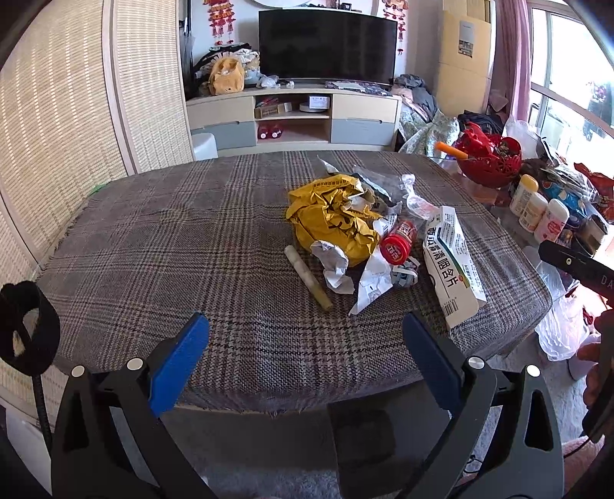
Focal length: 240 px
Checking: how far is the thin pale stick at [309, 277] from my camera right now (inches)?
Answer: 10.2in.
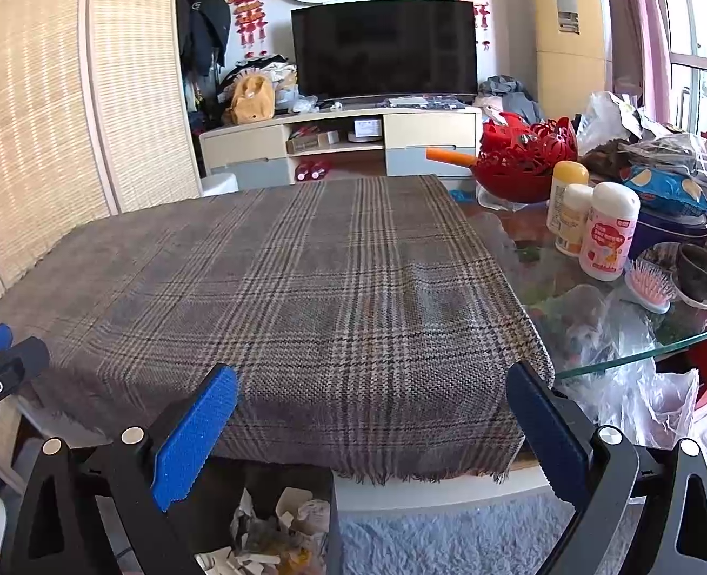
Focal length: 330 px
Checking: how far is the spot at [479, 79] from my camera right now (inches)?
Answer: 65.8in.
